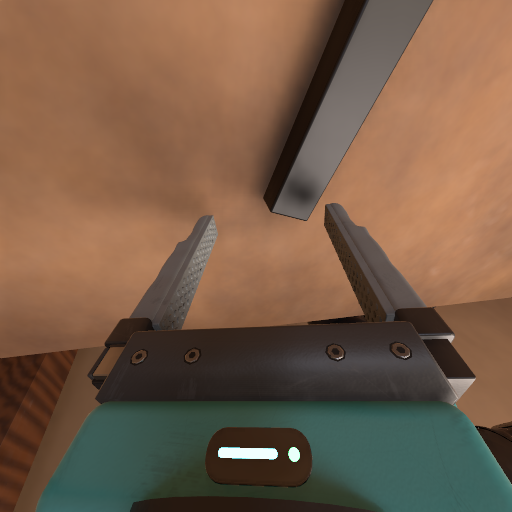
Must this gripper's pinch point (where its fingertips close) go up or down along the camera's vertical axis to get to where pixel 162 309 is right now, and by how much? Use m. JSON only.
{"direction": "down", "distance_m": 0.049}

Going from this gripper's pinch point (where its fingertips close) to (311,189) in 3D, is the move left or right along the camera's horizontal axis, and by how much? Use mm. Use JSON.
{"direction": "right", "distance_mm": 31}

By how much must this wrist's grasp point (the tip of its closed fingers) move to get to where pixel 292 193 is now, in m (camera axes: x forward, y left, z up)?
(-0.005, -0.017, 0.019)

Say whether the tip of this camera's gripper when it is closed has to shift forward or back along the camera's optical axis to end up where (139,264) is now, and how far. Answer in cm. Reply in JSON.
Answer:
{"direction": "forward", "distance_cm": 3.7}

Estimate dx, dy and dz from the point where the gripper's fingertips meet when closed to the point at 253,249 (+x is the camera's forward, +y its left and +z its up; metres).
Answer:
(0.055, 0.012, -0.021)

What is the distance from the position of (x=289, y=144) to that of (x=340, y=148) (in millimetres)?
34

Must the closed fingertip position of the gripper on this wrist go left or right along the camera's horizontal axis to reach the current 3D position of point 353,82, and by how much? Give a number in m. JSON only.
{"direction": "right", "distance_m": 0.045}

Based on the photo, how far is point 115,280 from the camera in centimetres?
20.9

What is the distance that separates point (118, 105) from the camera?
0.128 m

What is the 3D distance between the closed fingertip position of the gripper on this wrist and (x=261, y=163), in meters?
0.043

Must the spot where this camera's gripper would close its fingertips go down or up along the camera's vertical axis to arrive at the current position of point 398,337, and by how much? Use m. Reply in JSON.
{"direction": "down", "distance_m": 0.048}

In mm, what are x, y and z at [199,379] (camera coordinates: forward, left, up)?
(53, 14, -30)

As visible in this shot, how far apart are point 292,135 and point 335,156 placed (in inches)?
1.29

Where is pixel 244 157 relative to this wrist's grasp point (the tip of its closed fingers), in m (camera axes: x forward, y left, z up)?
(-0.004, 0.018, 0.045)

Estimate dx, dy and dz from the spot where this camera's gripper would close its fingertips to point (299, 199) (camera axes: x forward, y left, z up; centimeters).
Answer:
(0.0, -2.3, 1.5)

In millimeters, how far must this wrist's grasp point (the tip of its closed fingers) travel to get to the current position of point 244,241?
52

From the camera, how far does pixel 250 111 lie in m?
0.144

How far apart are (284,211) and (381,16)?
0.111 metres

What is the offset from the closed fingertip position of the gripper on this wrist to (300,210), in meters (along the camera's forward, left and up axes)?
(0.006, -0.025, 0.008)

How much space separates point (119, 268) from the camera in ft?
0.659
